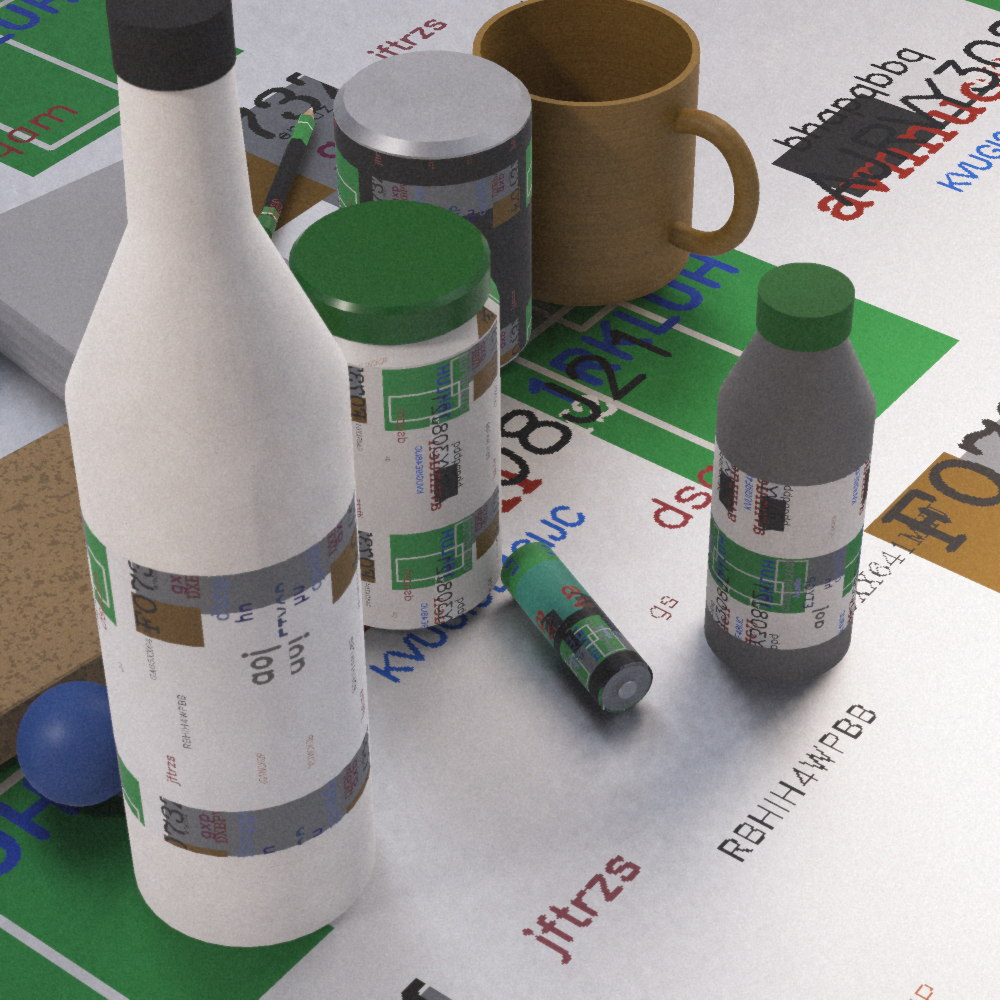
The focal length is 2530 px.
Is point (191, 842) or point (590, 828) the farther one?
point (590, 828)

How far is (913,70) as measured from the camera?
1.169 metres

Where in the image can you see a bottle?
(220, 519)

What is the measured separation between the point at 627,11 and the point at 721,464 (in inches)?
11.30

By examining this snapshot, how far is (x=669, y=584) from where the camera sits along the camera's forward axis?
35.25 inches

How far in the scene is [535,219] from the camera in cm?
100.6

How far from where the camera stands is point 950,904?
2.559ft

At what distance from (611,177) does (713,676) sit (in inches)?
8.99

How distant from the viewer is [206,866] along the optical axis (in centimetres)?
74.8

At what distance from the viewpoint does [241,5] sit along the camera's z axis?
122.1 centimetres

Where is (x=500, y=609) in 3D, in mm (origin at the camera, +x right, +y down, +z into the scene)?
(0, 38, 886)

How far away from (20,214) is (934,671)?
420 millimetres

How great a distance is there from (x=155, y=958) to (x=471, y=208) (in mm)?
312

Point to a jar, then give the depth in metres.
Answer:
(415, 400), 0.808 metres

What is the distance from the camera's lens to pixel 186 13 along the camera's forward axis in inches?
23.63

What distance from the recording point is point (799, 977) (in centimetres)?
75.8

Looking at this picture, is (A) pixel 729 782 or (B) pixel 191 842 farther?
(A) pixel 729 782

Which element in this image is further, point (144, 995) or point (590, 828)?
point (590, 828)

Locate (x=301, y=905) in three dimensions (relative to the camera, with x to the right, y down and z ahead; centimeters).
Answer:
(-6.0, 12.2, 76.3)
